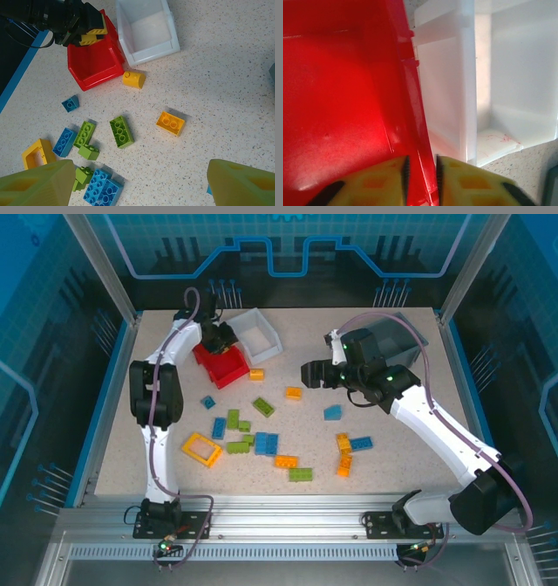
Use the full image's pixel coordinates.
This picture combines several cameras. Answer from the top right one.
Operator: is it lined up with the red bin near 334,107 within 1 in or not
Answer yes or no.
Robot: No
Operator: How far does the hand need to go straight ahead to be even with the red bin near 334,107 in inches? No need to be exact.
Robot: 2
